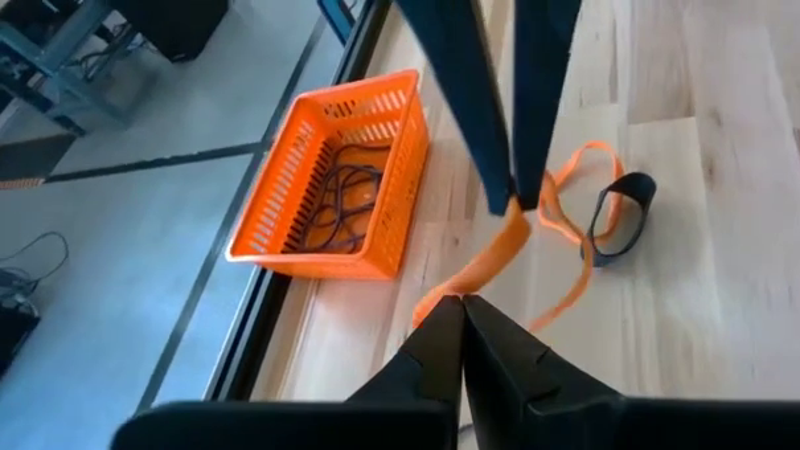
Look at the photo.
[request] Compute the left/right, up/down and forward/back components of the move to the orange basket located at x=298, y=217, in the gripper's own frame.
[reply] 11.0 centimetres to the left, 4.0 centimetres down and 22.0 centimetres forward.
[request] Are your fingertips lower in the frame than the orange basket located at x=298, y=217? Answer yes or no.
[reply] Yes.
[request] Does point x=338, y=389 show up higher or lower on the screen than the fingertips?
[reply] Lower.
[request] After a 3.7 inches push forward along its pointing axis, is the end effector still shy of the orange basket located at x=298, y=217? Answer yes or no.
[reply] yes
